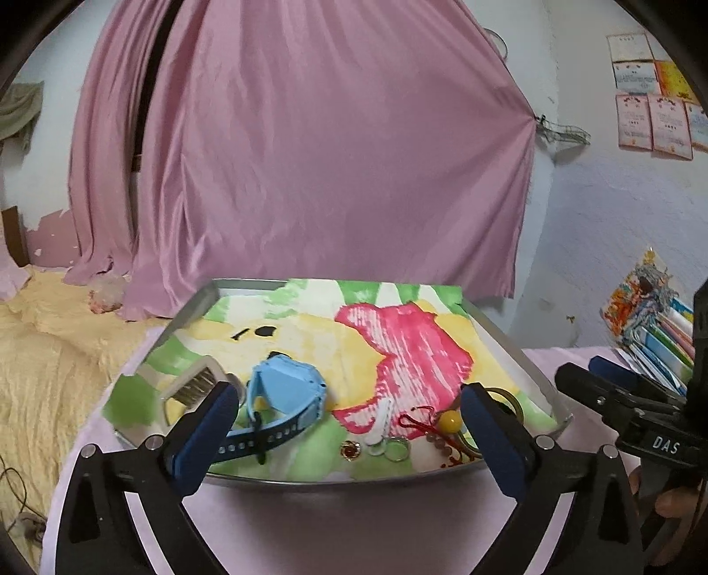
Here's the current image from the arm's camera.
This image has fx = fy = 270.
- Is the separation between the blue watch near [283, 398] and the camera under 10 cm? Answer yes or no.
- No.
- Is the separation between the small gold charm near [351, 450] and the camera under 10 cm? Answer yes or no.
- No.
- Is the separation between the beige hair clip near [190, 389] and the camera under 8 cm? Answer yes or no.
- No.
- Is the separation between the pink curtain near [310, 155] and the camera under 140 cm? Answer yes or no.
- Yes.
